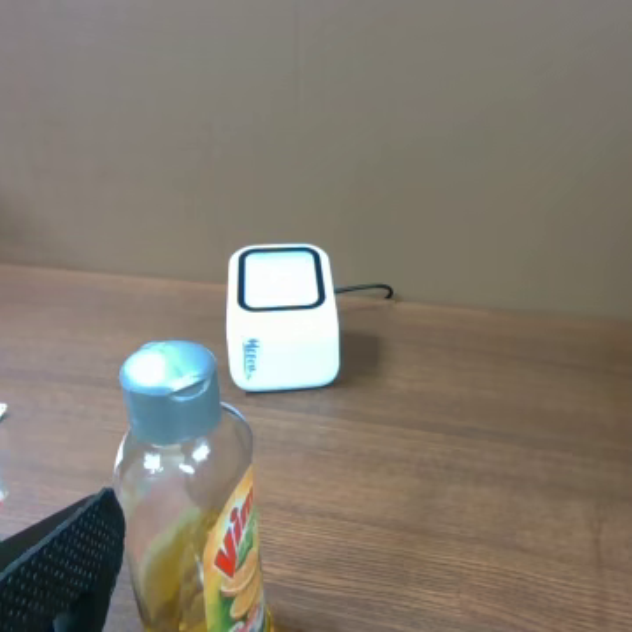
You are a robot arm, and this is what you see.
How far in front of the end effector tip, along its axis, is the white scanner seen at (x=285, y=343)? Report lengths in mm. ~332 mm.
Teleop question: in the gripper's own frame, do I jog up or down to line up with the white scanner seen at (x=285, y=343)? Down.
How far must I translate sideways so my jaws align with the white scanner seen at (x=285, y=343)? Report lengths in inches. 3.6 in to the left.
